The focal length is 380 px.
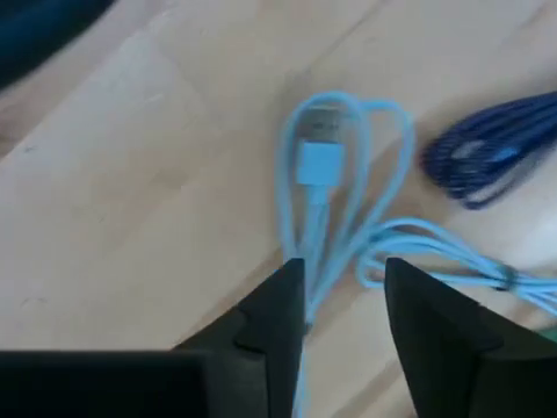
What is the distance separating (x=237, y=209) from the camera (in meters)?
0.149

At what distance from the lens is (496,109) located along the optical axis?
14.8 cm

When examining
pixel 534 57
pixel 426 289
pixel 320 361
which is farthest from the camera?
pixel 320 361

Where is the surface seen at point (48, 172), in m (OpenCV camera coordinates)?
(-0.077, -0.012, 0.134)

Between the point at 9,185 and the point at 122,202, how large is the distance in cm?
3.5

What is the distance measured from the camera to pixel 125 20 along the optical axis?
0.401 feet

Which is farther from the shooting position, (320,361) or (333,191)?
(320,361)

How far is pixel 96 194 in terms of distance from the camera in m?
0.139

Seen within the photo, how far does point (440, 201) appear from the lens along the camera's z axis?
16.2 cm

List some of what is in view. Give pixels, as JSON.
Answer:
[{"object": "light blue USB cable", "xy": [340, 221]}]

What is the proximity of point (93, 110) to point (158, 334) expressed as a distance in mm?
92

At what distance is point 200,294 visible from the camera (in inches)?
6.25

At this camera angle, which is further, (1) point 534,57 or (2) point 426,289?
(1) point 534,57

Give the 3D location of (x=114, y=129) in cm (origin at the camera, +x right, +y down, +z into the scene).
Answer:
(-5.5, -2.7, 13.2)

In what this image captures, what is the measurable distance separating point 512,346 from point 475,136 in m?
0.114

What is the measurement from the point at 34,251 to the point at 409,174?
146mm

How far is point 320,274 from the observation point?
16.3 centimetres

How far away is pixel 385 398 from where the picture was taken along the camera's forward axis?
0.198 metres
